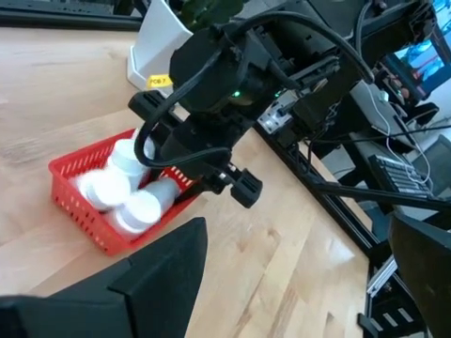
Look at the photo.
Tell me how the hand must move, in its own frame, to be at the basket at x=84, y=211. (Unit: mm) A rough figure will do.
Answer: left by 190 millimetres, down by 82 millimetres and forward by 166 millimetres
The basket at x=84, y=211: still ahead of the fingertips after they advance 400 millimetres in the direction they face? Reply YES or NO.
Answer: NO
